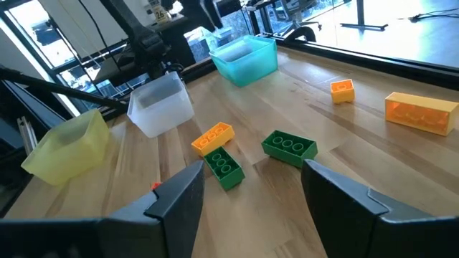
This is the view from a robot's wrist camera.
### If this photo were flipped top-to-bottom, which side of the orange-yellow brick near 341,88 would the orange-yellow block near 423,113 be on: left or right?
right

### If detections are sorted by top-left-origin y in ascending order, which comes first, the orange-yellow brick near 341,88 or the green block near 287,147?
the orange-yellow brick

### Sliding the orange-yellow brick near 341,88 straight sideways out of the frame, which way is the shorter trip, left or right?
right

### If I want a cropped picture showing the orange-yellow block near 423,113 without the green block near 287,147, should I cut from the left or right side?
left

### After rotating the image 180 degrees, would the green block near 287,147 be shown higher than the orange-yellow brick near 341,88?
yes

